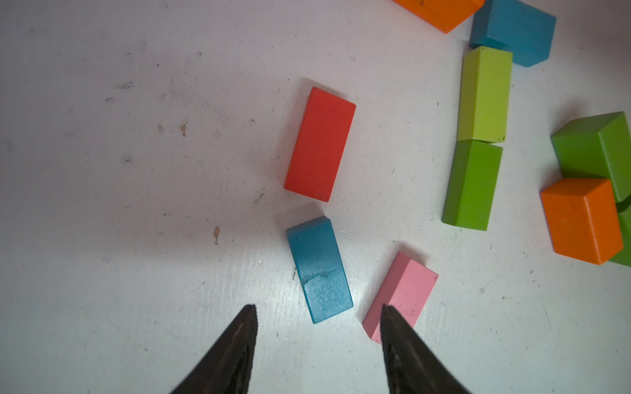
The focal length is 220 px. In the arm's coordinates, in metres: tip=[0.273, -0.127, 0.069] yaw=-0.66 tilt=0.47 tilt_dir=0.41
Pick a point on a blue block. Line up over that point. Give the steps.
Blue block: pixel (310, 237)
Going straight down, the gripper lands at: (299, 274)
Error right in the image ≈ 0.006 m
Error up in the image ≈ 0.023 m
Image right, in the arm's axes = (cos(yaw), sin(yaw)) = (cos(-0.66), sin(-0.66)) = (0.790, -0.613)
Image up, in the arm's axes = (-sin(yaw), cos(yaw)) = (0.613, 0.790)
Move = error right × image right + error up × image up = 0.006 × (0.790, -0.613) + 0.023 × (0.613, 0.790) = (0.019, 0.014) m
New position = tip + move = (0.273, -0.127) + (0.019, 0.014) = (0.292, -0.113) m
Distance to move = √(0.019² + 0.014²) = 0.024 m
Lined up before the move (within 0.02 m)? 0.024 ≥ 0.02, so no
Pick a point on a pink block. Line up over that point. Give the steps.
Pink block: pixel (408, 283)
Going straight down, the gripper lands at: (299, 274)
Error right in the image ≈ 0.077 m
Error up in the image ≈ -0.013 m
Image right, in the arm's axes = (cos(yaw), sin(yaw)) = (cos(-0.66), sin(-0.66)) = (0.790, -0.613)
Image up, in the arm's axes = (-sin(yaw), cos(yaw)) = (0.613, 0.790)
Move = error right × image right + error up × image up = 0.077 × (0.790, -0.613) + (-0.013) × (0.613, 0.790) = (0.053, -0.057) m
New position = tip + move = (0.273, -0.127) + (0.053, -0.057) = (0.326, -0.184) m
Distance to move = √(0.053² + (-0.057)²) = 0.078 m
Lined up before the move (within 0.02 m)? 0.078 ≥ 0.02, so no
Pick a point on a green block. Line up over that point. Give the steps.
Green block: pixel (476, 156)
Going straight down, the gripper lands at: (299, 274)
Error right in the image ≈ 0.129 m
Error up in the image ≈ 0.071 m
Image right, in the arm's axes = (cos(yaw), sin(yaw)) = (cos(-0.66), sin(-0.66)) = (0.790, -0.613)
Image up, in the arm's axes = (-sin(yaw), cos(yaw)) = (0.613, 0.790)
Move = error right × image right + error up × image up = 0.129 × (0.790, -0.613) + 0.071 × (0.613, 0.790) = (0.145, -0.023) m
New position = tip + move = (0.273, -0.127) + (0.145, -0.023) = (0.418, -0.150) m
Distance to move = √(0.145² + (-0.023)²) = 0.147 m
Lined up before the move (within 0.02 m)? 0.147 ≥ 0.02, so no
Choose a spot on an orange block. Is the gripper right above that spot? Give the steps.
Orange block: pixel (577, 207)
Going straight down, the gripper lands at: (299, 274)
Error right in the image ≈ 0.217 m
Error up in the image ≈ 0.035 m
Image right, in the arm's axes = (cos(yaw), sin(yaw)) = (cos(-0.66), sin(-0.66)) = (0.790, -0.613)
Image up, in the arm's axes = (-sin(yaw), cos(yaw)) = (0.613, 0.790)
Move = error right × image right + error up × image up = 0.217 × (0.790, -0.613) + 0.035 × (0.613, 0.790) = (0.193, -0.105) m
New position = tip + move = (0.273, -0.127) + (0.193, -0.105) = (0.466, -0.232) m
Distance to move = √(0.193² + (-0.105)²) = 0.220 m
Lined up (within 0.02 m)? 0.220 ≥ 0.02, so no
